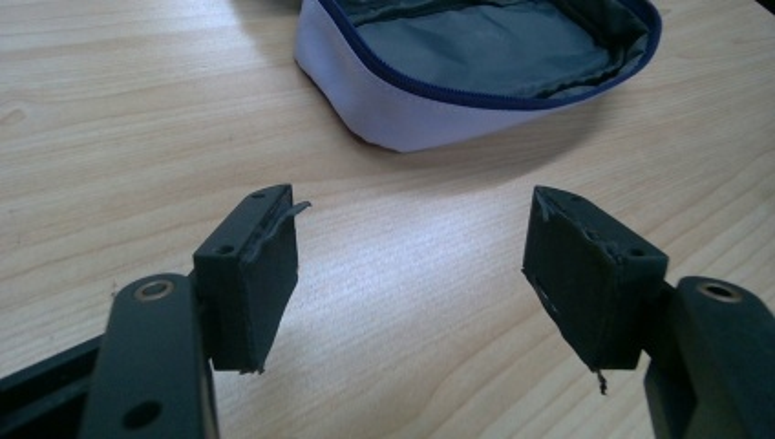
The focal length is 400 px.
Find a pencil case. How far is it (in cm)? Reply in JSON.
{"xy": [437, 72], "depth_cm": 22.9}
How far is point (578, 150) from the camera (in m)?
0.23
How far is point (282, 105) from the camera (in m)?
0.20
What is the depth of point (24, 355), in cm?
12.3
